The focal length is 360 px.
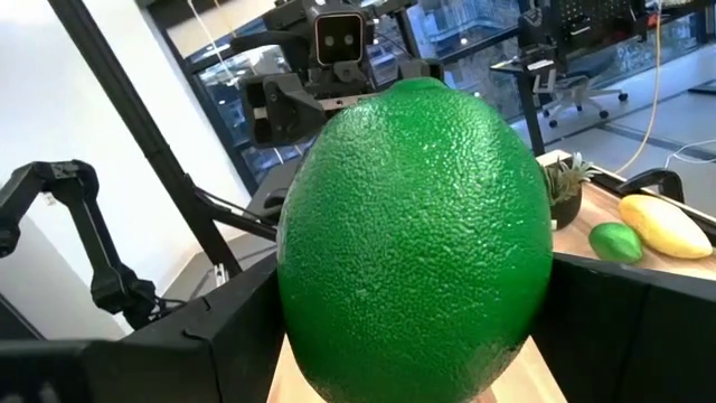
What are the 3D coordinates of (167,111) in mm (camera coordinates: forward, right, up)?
(3215, -1770, 806)

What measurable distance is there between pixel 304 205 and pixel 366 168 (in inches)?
0.64

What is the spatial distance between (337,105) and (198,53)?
3.71 m

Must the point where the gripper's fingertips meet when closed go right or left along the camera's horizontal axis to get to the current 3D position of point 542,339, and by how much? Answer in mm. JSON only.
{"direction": "right", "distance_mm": 32}

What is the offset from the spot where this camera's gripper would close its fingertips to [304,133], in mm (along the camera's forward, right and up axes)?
(211, -64, 78)

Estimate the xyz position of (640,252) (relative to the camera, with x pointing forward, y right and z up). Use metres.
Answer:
(0.451, 0.346, -0.064)

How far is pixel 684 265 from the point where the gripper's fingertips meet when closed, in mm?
495

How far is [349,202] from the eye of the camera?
0.07 meters

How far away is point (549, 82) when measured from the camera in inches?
116.60

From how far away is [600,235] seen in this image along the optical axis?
18.77 inches

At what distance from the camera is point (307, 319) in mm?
78

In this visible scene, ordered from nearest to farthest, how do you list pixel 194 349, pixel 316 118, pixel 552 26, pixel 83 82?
pixel 194 349, pixel 316 118, pixel 552 26, pixel 83 82

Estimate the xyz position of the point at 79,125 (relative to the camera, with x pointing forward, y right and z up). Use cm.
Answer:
(255.6, -203.7, 53.9)

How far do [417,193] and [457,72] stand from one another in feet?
12.17

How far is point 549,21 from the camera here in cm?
203.2

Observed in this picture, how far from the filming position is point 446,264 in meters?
0.07

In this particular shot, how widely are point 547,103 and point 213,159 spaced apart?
3.24m

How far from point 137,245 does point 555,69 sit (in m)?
3.23

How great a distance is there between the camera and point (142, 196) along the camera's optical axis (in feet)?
9.63

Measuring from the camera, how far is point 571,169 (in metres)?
0.56

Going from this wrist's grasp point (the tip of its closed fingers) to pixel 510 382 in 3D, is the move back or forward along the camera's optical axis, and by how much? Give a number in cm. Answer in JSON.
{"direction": "forward", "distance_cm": 27.7}

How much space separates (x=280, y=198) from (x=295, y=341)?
1.04 metres

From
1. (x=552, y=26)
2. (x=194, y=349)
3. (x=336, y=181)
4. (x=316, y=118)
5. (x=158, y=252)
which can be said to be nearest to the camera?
(x=194, y=349)

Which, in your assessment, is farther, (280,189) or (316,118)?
(280,189)

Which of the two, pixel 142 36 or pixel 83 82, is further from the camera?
pixel 142 36

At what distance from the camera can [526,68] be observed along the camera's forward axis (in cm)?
225.2

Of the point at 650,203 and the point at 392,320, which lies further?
the point at 650,203
